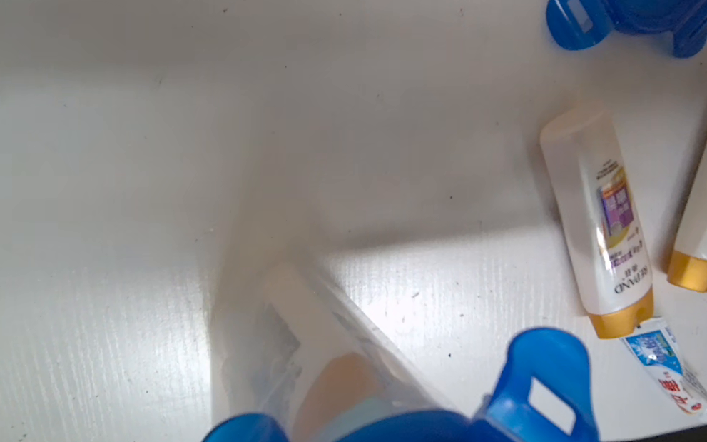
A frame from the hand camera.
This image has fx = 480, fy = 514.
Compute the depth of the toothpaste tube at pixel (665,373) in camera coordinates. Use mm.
Estimated at 301 millimeters.
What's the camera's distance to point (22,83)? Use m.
Depth: 0.177 meters.
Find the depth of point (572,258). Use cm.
Approximately 26.8 centimeters.
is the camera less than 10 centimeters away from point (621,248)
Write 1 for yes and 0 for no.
0
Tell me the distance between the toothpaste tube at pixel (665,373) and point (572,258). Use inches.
4.0 inches or so.
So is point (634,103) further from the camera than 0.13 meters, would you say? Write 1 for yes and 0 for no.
1
